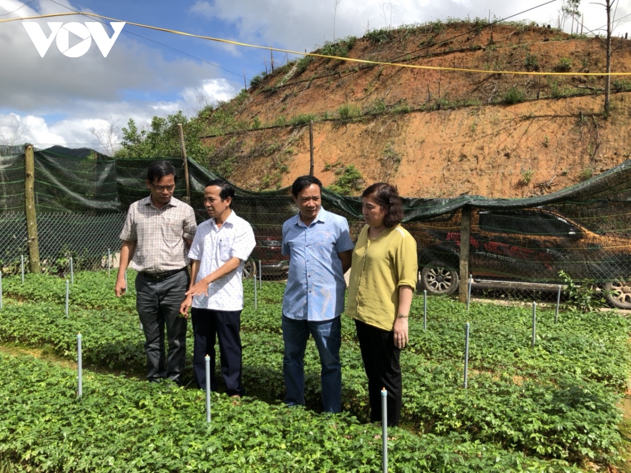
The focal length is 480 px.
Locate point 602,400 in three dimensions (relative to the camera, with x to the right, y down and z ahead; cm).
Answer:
(219, 125, 365)

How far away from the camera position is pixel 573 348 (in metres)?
5.11

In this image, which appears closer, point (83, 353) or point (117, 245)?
point (83, 353)

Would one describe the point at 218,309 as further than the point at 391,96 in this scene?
No

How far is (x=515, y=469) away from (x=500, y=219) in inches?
220

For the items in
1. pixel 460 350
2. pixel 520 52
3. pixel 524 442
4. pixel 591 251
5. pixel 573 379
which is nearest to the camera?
pixel 524 442

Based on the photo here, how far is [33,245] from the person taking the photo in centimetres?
881

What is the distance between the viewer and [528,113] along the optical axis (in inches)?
706

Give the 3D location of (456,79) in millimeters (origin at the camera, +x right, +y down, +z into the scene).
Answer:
(6436, -7155, 21909)

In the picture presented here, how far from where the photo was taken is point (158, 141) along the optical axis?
17.2 m

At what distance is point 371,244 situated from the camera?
328 cm

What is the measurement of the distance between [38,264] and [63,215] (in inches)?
43.3

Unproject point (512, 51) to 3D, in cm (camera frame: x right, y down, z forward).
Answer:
(879, -825, 2138)

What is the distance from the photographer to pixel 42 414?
332 cm

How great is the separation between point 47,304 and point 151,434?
15.7ft

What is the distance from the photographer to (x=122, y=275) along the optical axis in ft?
13.6

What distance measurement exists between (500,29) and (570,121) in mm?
8682

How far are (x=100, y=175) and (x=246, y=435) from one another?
875 centimetres

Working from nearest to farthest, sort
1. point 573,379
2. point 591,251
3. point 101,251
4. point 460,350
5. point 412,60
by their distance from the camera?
point 573,379, point 460,350, point 591,251, point 101,251, point 412,60

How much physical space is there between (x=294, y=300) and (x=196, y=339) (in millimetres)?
970

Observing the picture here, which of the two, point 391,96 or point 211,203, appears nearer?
point 211,203

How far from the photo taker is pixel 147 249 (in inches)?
159

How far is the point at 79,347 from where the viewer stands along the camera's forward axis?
3640mm
